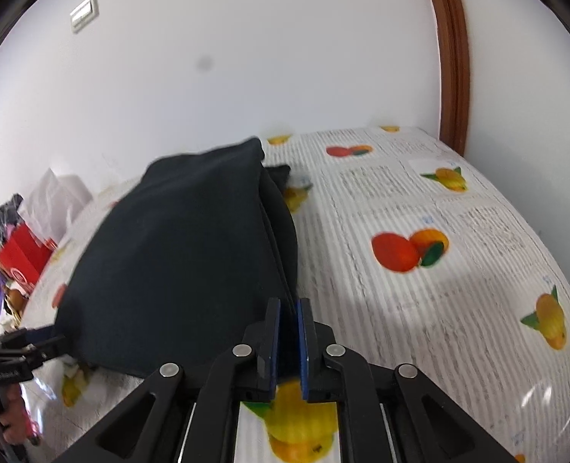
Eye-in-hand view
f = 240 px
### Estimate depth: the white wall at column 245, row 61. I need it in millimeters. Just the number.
372

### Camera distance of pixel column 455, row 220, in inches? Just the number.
8.5

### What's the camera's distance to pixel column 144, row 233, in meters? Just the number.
0.175

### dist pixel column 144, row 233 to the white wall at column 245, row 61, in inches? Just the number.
15.4

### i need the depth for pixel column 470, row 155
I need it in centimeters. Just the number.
41.3

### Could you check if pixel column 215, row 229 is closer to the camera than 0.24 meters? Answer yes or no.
yes

